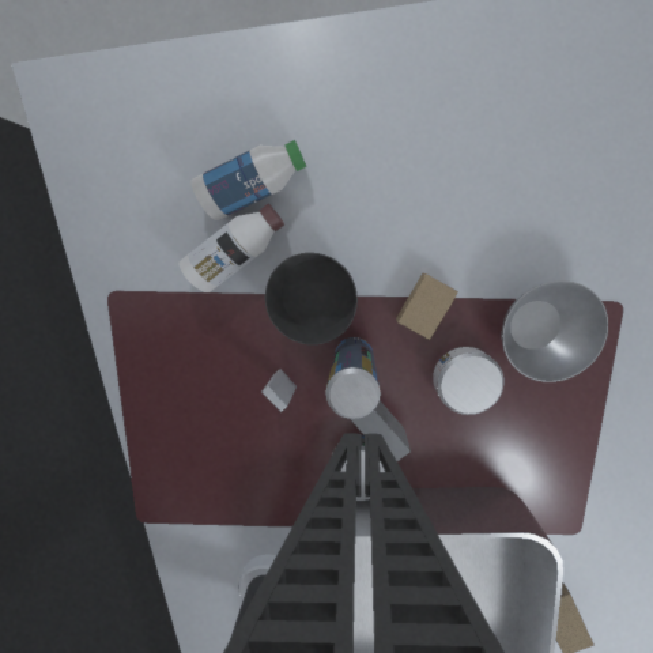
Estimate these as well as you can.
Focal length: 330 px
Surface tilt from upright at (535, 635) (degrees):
0°
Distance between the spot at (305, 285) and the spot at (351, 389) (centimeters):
17.0 centimeters
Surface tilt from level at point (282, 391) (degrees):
89°
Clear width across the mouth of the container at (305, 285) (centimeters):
10.4 centimeters
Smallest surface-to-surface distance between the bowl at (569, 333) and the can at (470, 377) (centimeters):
1.4 centimeters
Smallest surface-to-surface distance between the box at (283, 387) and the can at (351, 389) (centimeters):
6.6 centimeters
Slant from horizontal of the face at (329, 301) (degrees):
0°
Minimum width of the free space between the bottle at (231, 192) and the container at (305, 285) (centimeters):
7.8 centimeters
